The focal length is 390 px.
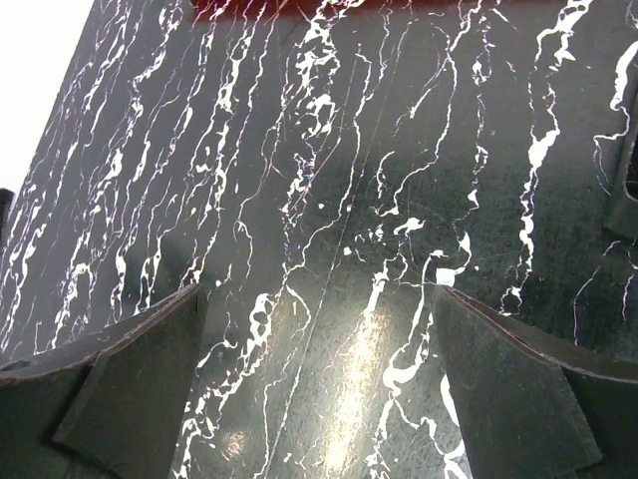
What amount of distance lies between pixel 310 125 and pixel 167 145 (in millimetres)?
198

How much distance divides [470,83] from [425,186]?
0.086 m

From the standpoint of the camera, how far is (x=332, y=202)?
0.331 meters

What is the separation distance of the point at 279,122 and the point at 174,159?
0.476 ft

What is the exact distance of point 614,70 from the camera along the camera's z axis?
251 millimetres

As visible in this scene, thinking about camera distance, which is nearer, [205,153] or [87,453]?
[87,453]

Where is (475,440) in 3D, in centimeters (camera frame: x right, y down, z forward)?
(4.3, 5.6, 11.0)

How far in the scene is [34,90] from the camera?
2.163 feet

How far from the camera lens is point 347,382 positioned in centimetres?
28.9

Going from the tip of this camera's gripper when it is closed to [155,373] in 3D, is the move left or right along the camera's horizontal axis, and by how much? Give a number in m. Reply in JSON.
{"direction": "left", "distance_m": 0.043}

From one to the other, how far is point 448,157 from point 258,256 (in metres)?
0.182

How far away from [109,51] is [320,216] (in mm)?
487

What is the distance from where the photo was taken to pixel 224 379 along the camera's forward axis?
0.344 meters

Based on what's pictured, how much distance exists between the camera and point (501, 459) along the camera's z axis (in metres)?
0.093

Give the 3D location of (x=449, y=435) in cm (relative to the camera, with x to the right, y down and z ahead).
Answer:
(8.1, 12.3, 24.9)

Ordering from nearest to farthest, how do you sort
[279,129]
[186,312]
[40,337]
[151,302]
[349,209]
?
1. [186,312]
2. [349,209]
3. [279,129]
4. [151,302]
5. [40,337]

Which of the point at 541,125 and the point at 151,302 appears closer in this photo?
the point at 541,125

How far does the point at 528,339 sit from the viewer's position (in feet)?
0.303

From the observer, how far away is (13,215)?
0.612 metres

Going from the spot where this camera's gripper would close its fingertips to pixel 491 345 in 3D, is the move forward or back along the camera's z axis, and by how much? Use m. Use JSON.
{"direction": "back", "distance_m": 0.051}

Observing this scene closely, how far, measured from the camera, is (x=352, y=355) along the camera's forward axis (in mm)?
292

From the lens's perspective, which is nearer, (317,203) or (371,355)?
(371,355)

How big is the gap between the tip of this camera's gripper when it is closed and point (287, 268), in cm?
19.1

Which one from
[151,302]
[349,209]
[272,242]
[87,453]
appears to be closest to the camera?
[87,453]

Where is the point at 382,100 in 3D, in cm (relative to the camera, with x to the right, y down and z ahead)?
(5.0, -12.2, 33.1)

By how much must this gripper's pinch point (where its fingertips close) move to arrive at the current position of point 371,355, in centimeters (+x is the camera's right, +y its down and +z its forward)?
(3.7, 6.2, 13.6)

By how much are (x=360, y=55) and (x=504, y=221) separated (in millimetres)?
201
